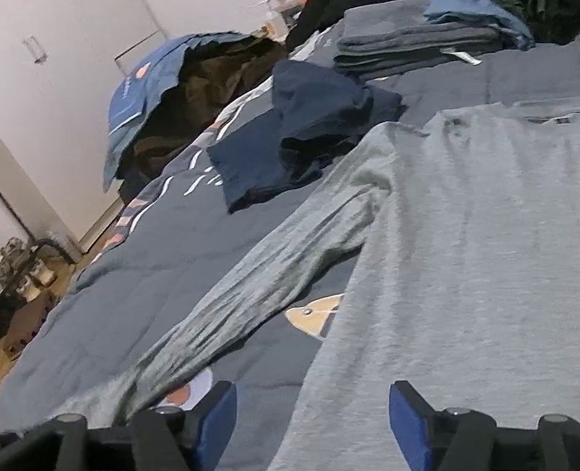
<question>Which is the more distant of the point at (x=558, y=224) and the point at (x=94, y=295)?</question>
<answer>the point at (x=94, y=295)</answer>
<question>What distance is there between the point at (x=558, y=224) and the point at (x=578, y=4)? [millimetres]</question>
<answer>Looks like 598 mm.</answer>
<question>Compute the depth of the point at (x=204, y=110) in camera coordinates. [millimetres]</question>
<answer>It's about 1130 mm away.</answer>
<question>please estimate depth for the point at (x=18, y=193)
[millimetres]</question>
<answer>I'd say 1804 mm.</answer>
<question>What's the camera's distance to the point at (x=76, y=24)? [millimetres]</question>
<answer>It's 1854 mm away.</answer>
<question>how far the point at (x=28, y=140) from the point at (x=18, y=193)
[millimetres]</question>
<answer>271 mm</answer>
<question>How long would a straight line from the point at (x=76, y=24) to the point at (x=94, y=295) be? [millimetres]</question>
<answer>Looks like 1861 mm.</answer>
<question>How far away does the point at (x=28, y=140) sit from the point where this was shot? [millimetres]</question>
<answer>The point at (x=28, y=140) sits about 1691 mm away.</answer>
